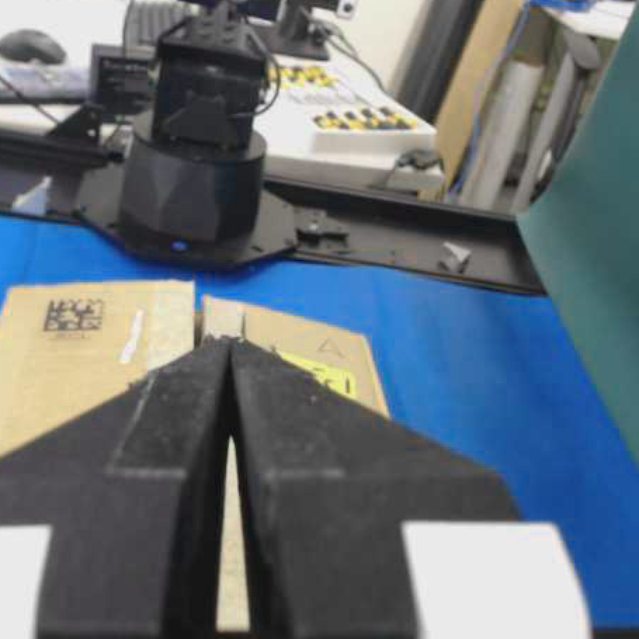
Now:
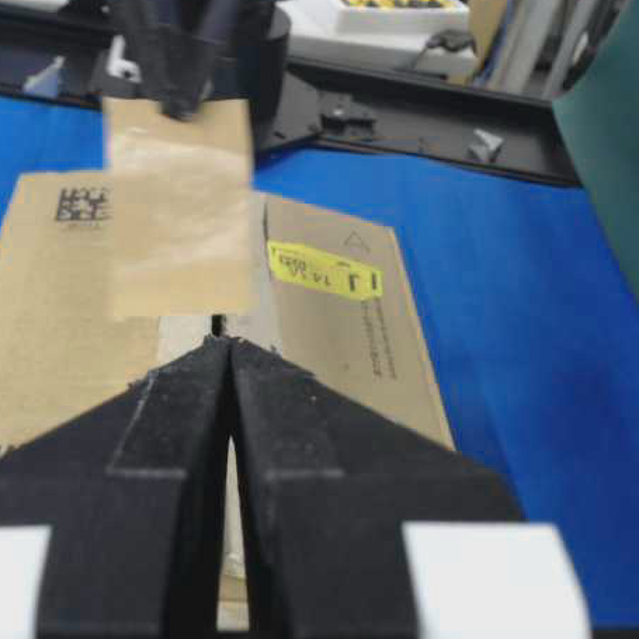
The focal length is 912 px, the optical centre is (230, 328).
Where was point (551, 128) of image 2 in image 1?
[516, 241]
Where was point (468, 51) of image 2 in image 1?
[436, 169]
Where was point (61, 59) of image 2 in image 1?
[48, 179]
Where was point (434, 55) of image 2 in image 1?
[404, 173]
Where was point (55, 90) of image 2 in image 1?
[43, 208]
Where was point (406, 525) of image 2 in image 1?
on the gripper
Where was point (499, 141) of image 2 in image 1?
[466, 253]
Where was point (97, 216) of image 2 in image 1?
[84, 327]
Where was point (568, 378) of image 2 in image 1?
[540, 480]
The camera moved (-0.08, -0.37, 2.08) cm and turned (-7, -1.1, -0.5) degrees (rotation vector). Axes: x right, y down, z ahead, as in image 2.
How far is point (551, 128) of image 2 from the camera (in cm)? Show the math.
Match in image 1: (516, 241)
Lens distortion: small
With the camera's turn undone = (516, 241) rotated by (7, 1.1, 0.5) degrees = (542, 128)
Parallax in x = 542 − 551 = -9 px, too small to triangulate
Depth by eye ≈ 98.3 cm
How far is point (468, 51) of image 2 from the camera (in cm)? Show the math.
Match in image 1: (436, 169)
Lens distortion: small
With the camera's turn undone = (436, 169) rotated by (7, 1.1, 0.5) degrees = (463, 52)
Parallax in x = 463 − 468 = -5 px, too small to triangulate
Depth by eye ≈ 121.9 cm
